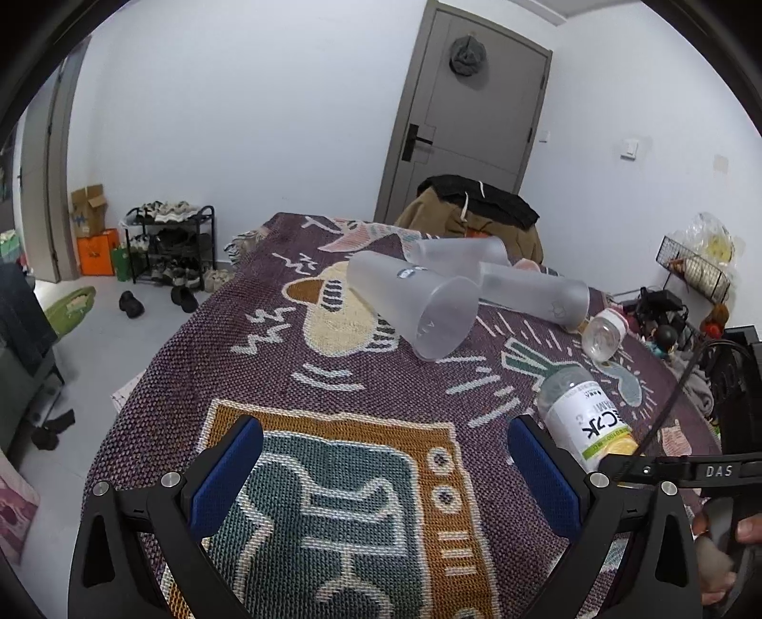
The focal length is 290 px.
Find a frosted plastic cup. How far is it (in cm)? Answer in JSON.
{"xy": [429, 308], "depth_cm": 24.2}
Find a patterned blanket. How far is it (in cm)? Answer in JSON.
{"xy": [385, 497], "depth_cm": 15.9}
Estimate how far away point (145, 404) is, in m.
0.13
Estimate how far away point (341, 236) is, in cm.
48.9
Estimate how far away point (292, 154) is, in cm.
138.7
